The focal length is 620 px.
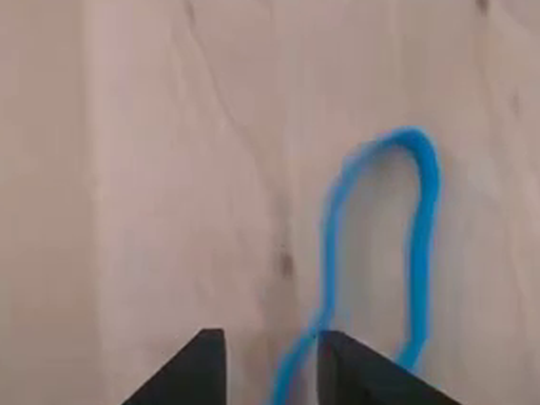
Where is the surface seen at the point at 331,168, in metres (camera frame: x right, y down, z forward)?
(0.014, -0.008, 0.145)

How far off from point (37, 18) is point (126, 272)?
2.90 inches

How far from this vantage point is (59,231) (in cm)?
14.9

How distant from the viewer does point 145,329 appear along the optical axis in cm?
14.1

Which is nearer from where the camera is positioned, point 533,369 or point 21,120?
point 533,369

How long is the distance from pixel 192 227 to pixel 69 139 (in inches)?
1.58

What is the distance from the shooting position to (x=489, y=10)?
0.149 meters

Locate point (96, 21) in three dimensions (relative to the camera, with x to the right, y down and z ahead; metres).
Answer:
(-0.046, -0.047, 0.161)

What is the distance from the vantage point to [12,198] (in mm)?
153

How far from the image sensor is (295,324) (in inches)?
5.43

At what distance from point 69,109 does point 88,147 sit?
0.012 metres

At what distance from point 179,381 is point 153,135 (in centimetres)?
8.5

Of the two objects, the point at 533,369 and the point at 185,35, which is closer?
the point at 533,369

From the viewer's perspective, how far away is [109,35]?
16.0 centimetres

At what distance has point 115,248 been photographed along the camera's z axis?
0.147 meters

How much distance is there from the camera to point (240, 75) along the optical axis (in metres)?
0.153

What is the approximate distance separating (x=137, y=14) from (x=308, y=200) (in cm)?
6.6

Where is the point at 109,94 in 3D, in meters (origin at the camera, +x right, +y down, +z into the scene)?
(-0.041, -0.027, 0.156)

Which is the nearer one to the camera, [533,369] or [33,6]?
[533,369]

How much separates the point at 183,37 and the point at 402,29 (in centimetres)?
5.3

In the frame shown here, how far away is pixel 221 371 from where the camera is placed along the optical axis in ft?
0.291
